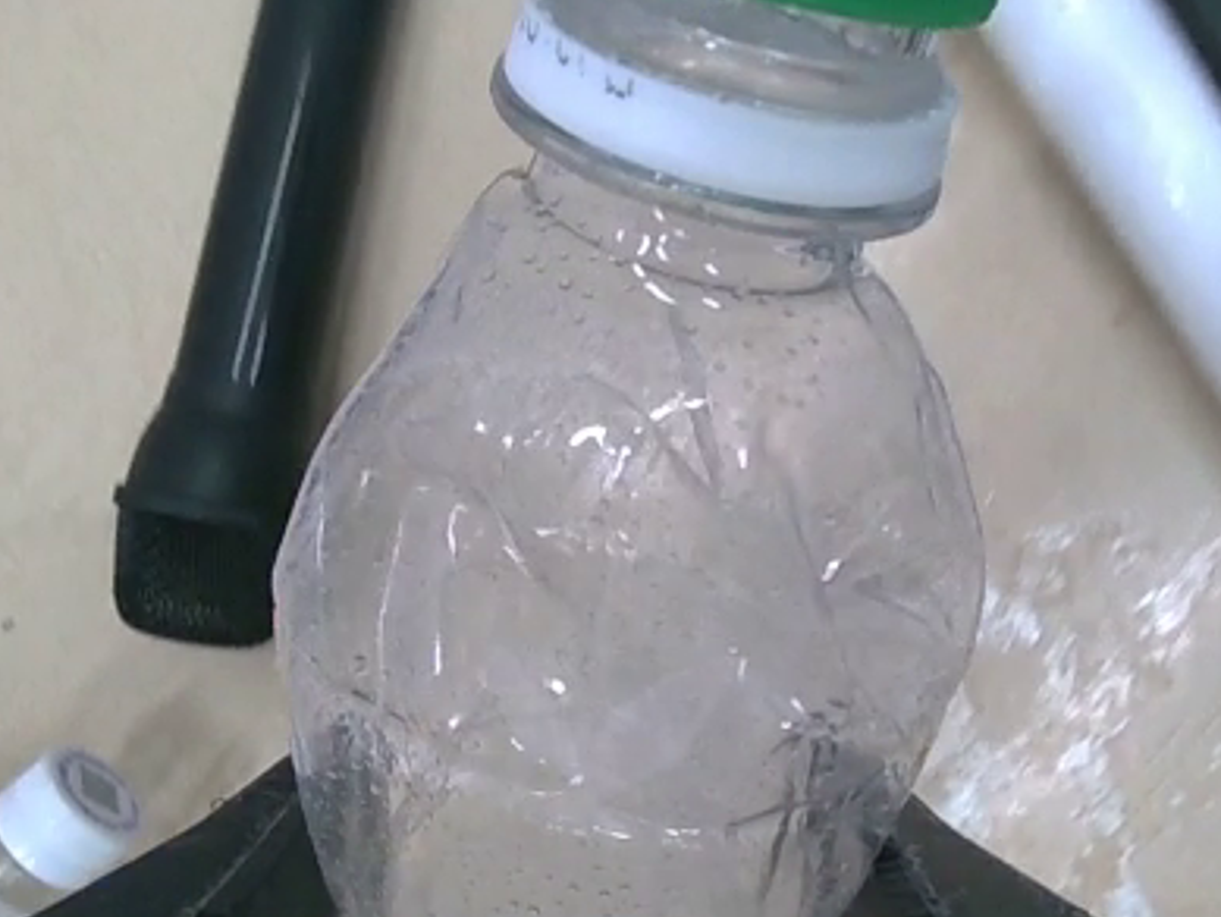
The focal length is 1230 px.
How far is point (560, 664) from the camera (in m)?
0.084
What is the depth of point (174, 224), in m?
0.328
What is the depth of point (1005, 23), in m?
0.284
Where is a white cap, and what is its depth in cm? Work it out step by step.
Pixel: (58, 814)
Endpoints: (11, 856), (124, 781)
Size in pixels = √((124 − 11)² + (856 − 781)²) = 136 px
Physical size ≈ 3.0 cm
Depth = focal length × physical size ÷ size in pixels = 1230 × 3.0 ÷ 136 = 27.1 cm
